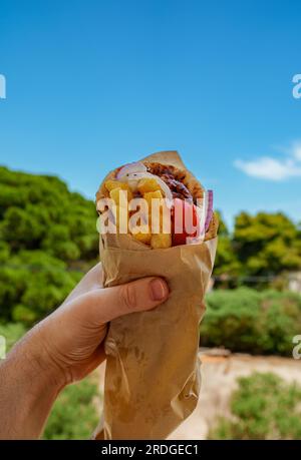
How far is the brown paper wrapper at (x=154, y=335) away from point (x=35, y=381) in cm? Just the number.

11.0

How far is the tomato slice at (x=184, y=221) away from point (x=172, y=258) in cm? Just the number.

2.7

How far is point (x=133, y=193) away from point (x=134, y=373) in cm? Just the number.

13.8

what depth is the brown paper wrapper at
Use cm. Just the number.

57.7

Give me the depth of the tomato slice. Use cm. Just the number.

55.2

